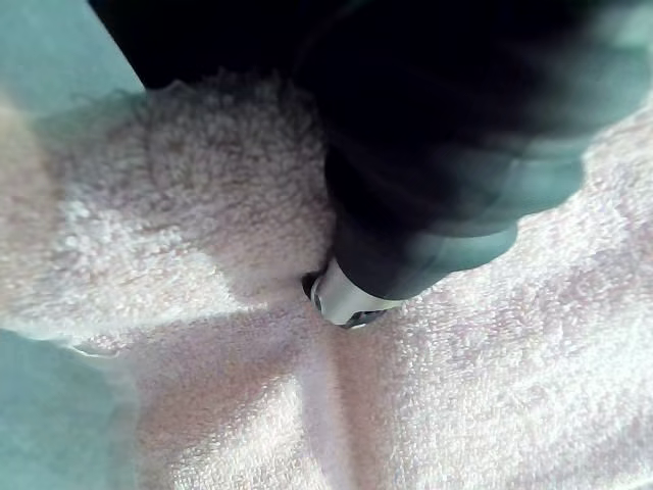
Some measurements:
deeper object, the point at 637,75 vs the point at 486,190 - the point at 486,190
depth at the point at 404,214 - 7 centimetres
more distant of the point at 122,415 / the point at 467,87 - the point at 122,415
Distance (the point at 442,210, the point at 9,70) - 16 centimetres
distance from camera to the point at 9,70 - 11 centimetres
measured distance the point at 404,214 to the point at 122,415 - 16 centimetres
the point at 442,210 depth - 7 centimetres
